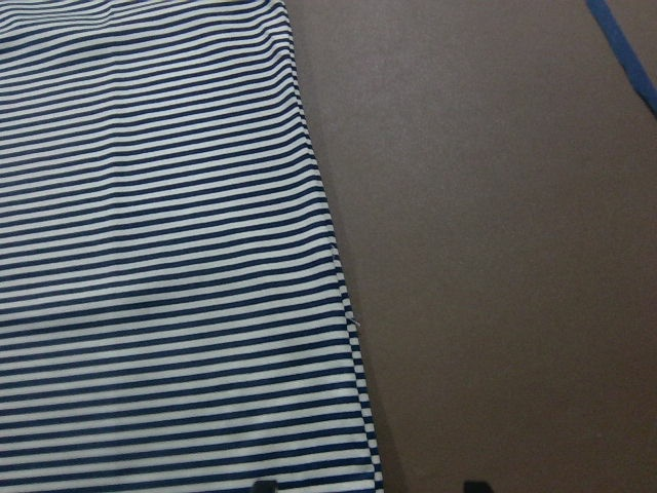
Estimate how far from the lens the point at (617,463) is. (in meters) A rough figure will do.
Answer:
I'd estimate 0.19 m.
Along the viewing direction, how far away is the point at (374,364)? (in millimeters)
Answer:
It's roughly 219 mm from the lens.
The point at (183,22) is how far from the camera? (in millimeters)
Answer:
About 288 mm.
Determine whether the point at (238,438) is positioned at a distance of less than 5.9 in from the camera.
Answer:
No.
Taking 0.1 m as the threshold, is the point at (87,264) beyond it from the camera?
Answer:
Yes.
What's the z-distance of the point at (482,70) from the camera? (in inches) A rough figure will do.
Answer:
The depth is 10 in.
